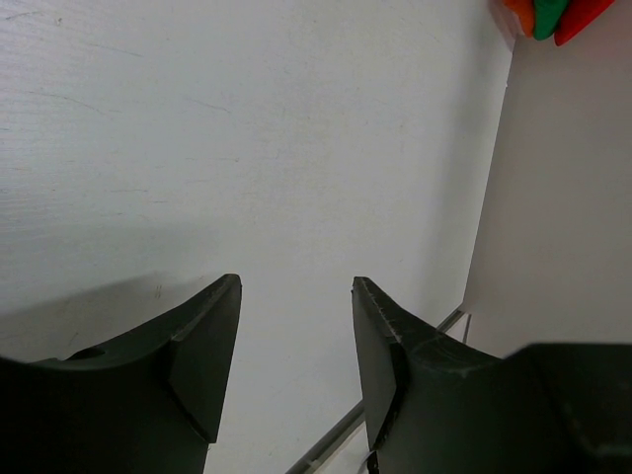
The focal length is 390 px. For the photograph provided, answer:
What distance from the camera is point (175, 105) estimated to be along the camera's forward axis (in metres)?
0.17

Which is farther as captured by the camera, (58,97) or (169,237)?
(169,237)

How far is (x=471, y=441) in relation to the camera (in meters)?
0.05

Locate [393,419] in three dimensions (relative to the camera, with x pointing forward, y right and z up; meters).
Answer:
(0.078, 0.017, -0.036)

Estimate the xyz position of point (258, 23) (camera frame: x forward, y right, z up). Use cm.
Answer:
(19.5, -2.5, 11.0)

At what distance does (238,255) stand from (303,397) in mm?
163

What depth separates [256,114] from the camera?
0.21m

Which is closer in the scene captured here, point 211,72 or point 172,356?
point 172,356

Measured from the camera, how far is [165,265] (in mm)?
183

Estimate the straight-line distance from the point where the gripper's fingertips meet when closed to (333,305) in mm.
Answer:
184

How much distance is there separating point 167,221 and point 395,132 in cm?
23.7

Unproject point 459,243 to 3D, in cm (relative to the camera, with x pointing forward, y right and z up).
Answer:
(61.9, 24.2, -0.4)

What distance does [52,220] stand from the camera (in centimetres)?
13.9

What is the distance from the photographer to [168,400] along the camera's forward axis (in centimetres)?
7.8

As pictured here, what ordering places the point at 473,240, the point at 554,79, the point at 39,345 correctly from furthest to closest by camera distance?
the point at 473,240, the point at 554,79, the point at 39,345

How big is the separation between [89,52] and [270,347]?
0.20m

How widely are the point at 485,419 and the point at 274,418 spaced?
0.916ft

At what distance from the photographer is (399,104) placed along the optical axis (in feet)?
1.12

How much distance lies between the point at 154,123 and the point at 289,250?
0.12 meters

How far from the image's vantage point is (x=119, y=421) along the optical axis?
0.197 feet

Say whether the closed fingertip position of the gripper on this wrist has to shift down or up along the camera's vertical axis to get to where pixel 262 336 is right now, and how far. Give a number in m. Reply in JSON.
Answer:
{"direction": "down", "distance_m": 0.047}

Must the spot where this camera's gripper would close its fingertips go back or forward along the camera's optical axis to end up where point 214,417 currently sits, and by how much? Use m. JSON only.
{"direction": "back", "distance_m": 0.035}

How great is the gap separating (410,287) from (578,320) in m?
0.35

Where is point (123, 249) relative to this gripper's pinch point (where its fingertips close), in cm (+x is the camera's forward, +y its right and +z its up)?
(1.5, -7.3, 1.3)

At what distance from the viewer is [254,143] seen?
0.695ft

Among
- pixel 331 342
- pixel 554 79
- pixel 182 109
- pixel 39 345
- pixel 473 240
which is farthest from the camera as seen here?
pixel 473 240

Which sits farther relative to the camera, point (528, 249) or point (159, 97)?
point (528, 249)
